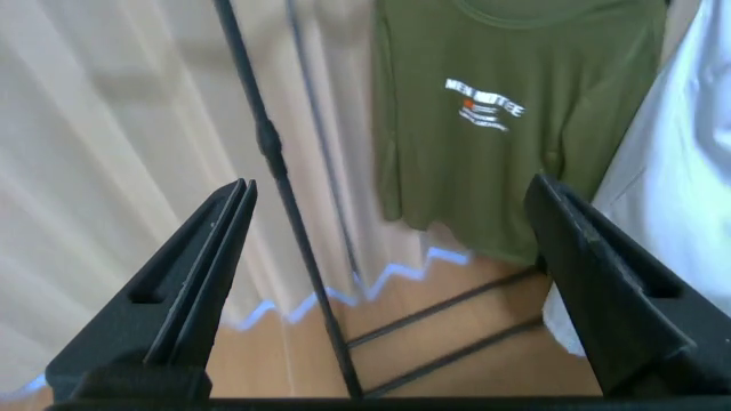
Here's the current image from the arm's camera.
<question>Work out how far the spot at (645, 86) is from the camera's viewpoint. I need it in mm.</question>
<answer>About 478 millimeters from the camera.</answer>
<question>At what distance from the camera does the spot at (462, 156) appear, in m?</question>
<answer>Roughly 0.678 meters.</answer>
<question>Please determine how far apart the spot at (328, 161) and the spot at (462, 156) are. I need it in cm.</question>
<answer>Estimated: 29.8 centimeters.</answer>
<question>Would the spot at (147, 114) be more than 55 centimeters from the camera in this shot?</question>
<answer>Yes</answer>
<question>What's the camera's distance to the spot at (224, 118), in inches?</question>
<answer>It's about 28.3 inches away.</answer>
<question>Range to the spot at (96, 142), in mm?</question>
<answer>Estimated at 685 millimeters.</answer>
